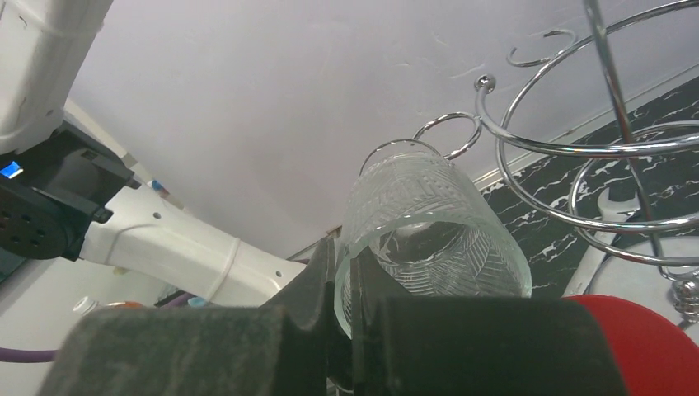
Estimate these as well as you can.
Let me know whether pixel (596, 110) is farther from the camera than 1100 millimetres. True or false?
False.
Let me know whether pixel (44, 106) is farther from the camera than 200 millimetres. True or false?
True.
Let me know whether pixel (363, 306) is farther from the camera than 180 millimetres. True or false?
False.
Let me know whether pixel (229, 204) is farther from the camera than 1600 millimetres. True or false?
False.
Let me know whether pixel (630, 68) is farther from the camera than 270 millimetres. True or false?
True.
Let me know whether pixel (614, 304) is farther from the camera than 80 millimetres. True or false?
True.
